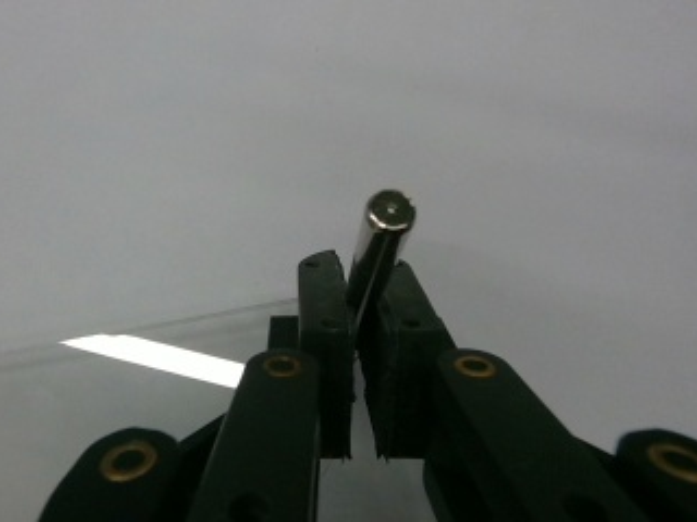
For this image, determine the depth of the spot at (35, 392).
4.3 inches
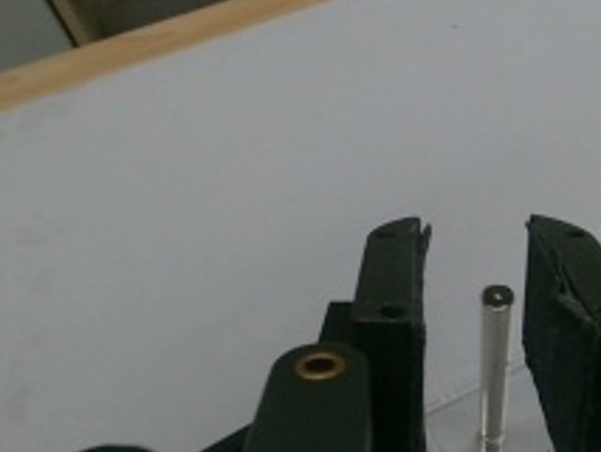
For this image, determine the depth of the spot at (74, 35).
52.0 inches
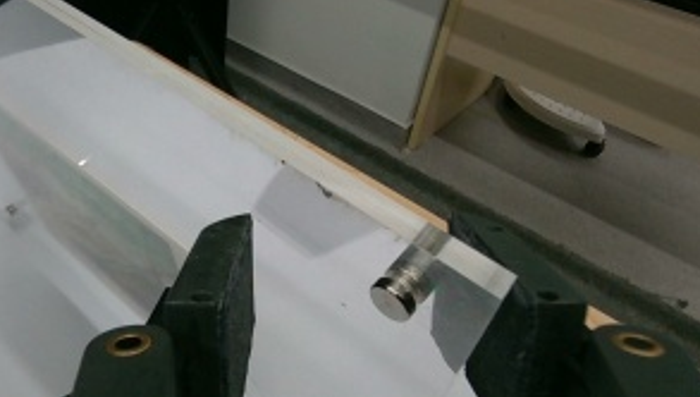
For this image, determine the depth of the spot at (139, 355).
2.4 inches
